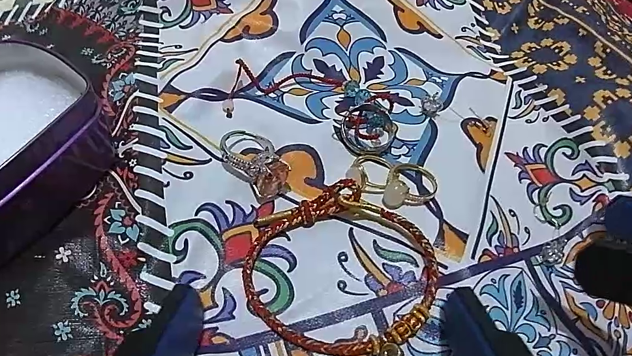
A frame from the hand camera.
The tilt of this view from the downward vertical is 40°.
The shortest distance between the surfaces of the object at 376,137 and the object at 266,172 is 2.7 centimetres.
